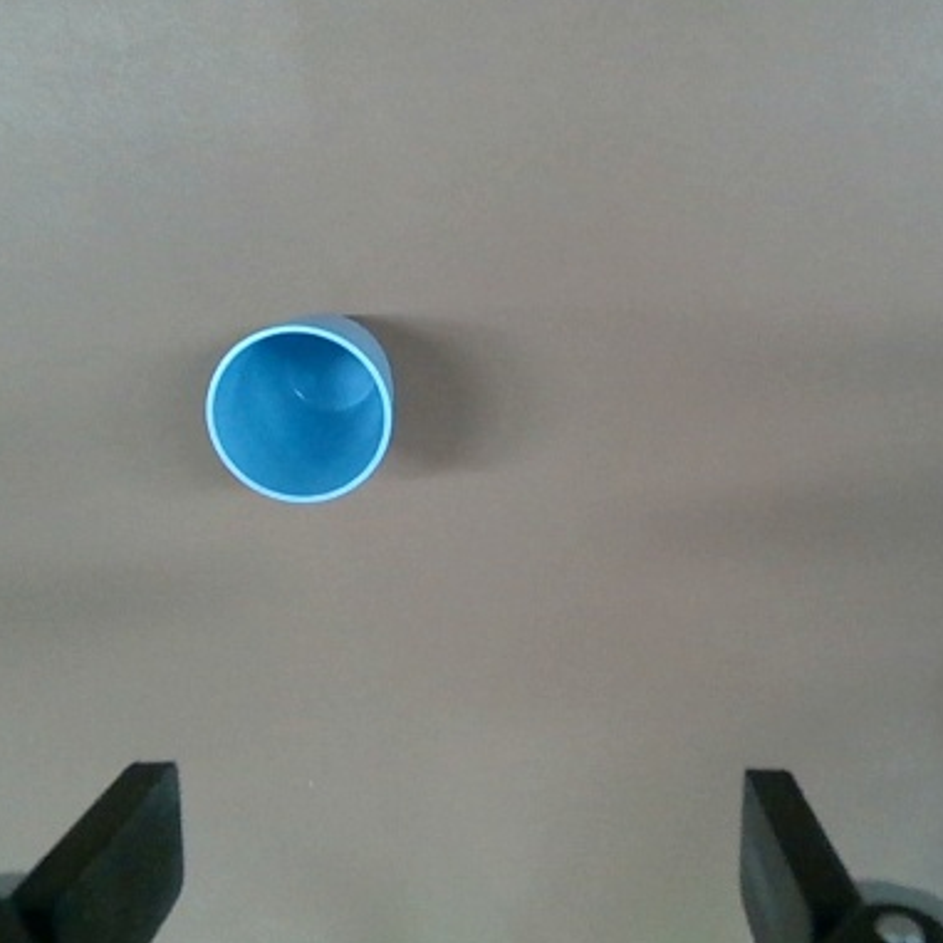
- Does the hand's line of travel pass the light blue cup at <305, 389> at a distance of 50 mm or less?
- no
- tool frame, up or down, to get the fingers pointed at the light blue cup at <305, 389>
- up
